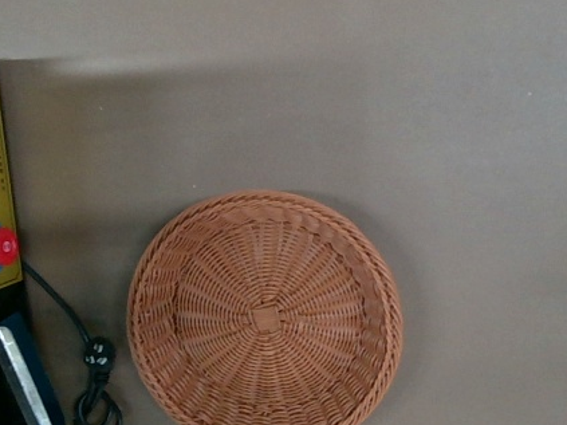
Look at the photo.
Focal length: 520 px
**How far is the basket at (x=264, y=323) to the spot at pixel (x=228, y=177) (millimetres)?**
It comes to 170 mm.

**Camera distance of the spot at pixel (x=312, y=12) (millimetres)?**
Roughly 559 mm from the viewpoint.

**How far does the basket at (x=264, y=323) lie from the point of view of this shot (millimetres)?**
586 mm.

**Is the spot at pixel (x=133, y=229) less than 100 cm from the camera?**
Yes

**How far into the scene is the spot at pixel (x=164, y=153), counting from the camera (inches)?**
I'd estimate 23.5 in.

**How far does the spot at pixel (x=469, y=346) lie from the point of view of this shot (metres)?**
Somewhere near 0.576 m.

